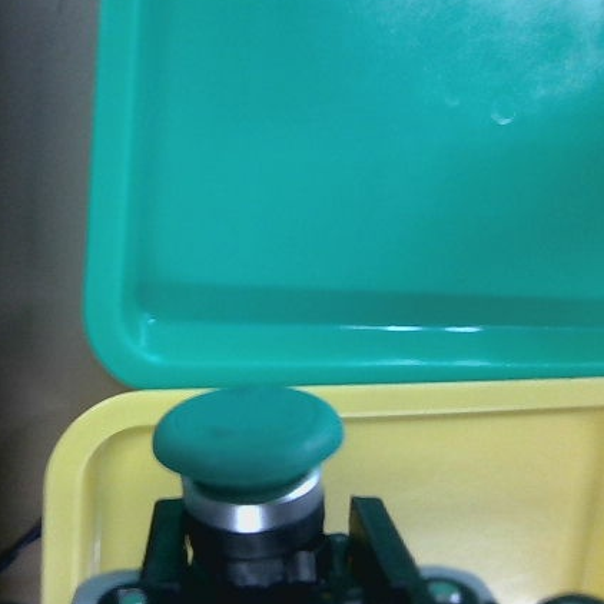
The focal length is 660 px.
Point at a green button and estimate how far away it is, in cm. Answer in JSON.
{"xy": [242, 441], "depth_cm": 14.0}
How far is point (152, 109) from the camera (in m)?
0.27
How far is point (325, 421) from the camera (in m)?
0.15
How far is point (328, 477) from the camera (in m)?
0.33
